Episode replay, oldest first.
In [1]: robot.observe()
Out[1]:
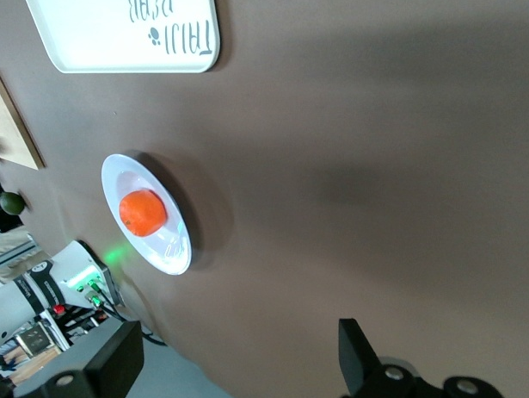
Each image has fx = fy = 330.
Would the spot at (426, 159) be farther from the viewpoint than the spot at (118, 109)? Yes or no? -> no
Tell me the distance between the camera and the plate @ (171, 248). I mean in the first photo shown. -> 55.3 centimeters
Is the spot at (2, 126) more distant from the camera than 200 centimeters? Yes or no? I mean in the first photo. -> no
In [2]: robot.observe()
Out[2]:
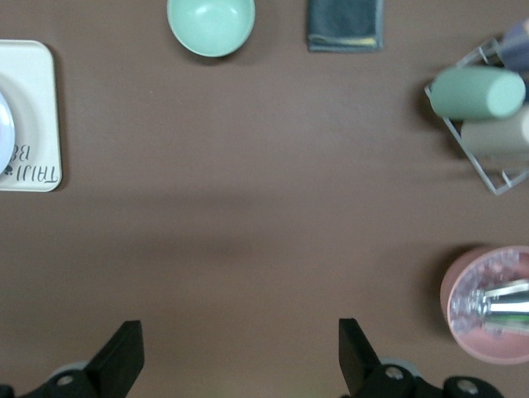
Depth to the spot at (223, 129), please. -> 59.2 centimeters
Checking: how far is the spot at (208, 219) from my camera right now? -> 61.8 centimeters
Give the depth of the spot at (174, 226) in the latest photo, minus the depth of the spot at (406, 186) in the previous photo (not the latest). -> 34.9 centimeters
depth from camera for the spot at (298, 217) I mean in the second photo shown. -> 61.0 centimeters
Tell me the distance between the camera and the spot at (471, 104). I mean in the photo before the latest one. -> 22.0 centimeters
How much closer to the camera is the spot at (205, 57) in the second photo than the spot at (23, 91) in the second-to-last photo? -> 13.1 centimeters
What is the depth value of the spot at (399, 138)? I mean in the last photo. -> 58.1 centimeters
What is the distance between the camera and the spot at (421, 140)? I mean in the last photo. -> 57.9 centimeters
